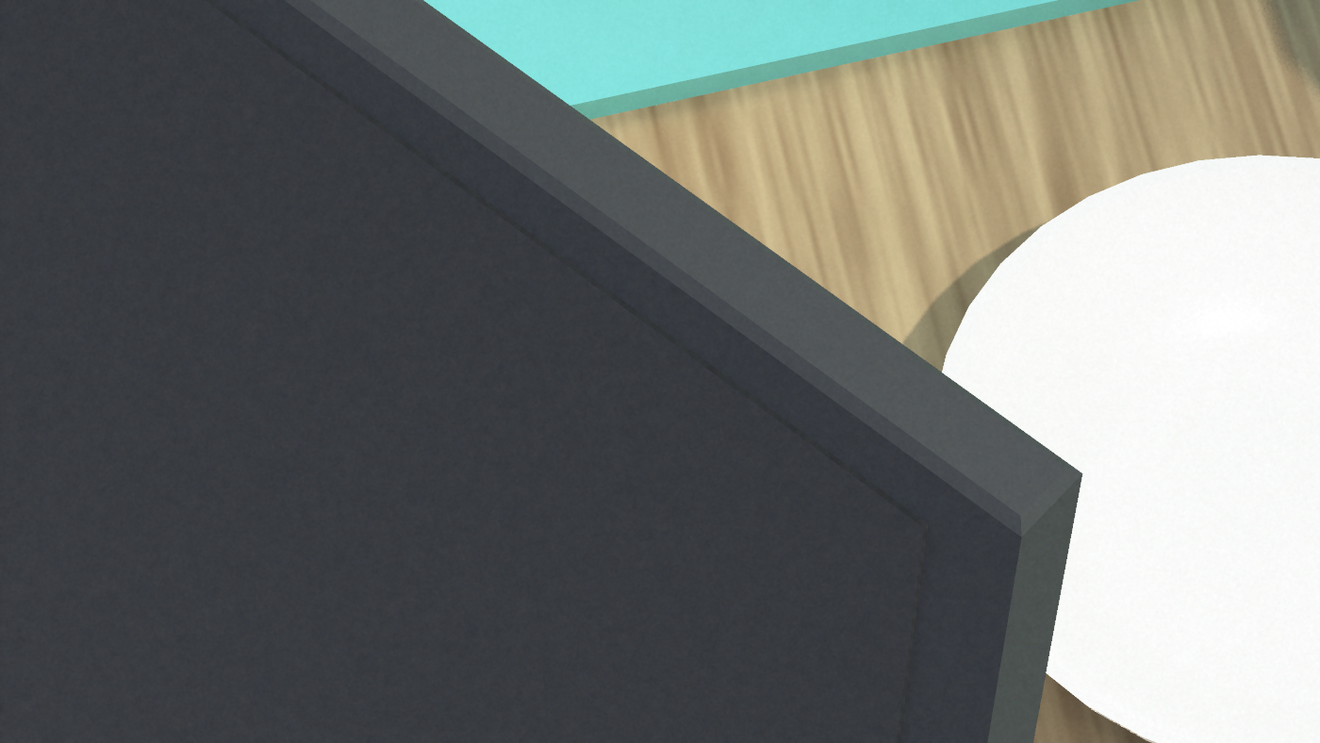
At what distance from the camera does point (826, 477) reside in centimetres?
38.0

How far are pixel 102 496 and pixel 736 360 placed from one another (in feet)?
0.485

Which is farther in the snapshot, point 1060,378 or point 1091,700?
point 1060,378

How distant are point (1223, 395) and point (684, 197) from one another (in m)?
0.574

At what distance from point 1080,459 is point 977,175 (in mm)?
77

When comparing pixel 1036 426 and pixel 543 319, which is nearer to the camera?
pixel 543 319

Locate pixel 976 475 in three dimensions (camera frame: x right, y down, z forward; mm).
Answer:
(26, 8, 366)

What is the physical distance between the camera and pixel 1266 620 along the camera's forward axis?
0.913 metres

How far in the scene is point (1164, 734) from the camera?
86.8 centimetres

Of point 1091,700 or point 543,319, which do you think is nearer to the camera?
point 543,319

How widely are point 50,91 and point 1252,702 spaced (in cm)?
50.2

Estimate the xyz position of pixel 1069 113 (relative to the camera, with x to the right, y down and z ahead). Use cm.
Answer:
(8.9, -5.6, 98.5)

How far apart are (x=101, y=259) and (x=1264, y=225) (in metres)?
0.519

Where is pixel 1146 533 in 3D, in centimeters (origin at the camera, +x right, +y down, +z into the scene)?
(9.9, 3.3, 92.3)

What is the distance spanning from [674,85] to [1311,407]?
15.5cm

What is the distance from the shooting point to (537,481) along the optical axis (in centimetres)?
42.2

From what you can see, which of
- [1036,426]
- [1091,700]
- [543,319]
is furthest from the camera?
[1036,426]

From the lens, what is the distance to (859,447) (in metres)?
0.373

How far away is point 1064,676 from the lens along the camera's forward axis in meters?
0.874

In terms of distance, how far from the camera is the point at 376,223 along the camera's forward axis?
408mm

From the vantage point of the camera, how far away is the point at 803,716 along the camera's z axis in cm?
41.5

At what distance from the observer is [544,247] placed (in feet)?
1.273

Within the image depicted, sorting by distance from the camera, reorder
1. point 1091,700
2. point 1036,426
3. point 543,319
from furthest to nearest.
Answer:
point 1036,426 > point 1091,700 > point 543,319
